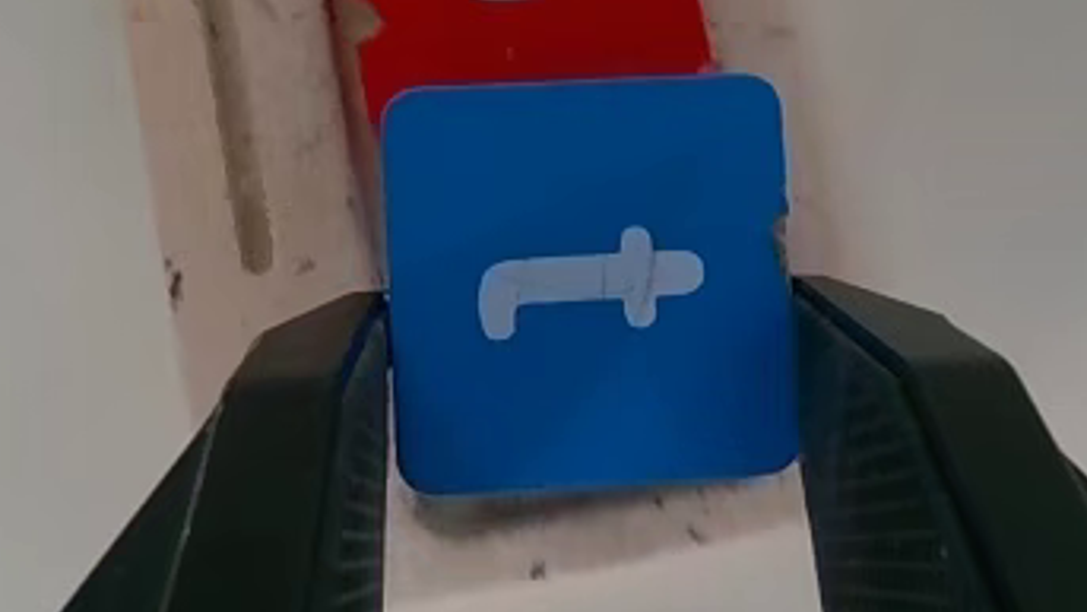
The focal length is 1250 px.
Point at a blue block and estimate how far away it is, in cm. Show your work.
Pixel: (591, 296)
Opposite edges: (580, 85), (600, 487)
Size in pixels = √((600 - 580)² + (487 - 85)²) = 402 px
Physical size ≈ 3.1 cm
Depth = focal length · physical size / size in pixels = 1250 · 3.1 / 402 = 9.6 cm
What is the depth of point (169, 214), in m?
0.114
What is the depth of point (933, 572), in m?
0.068
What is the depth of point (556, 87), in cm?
9.9
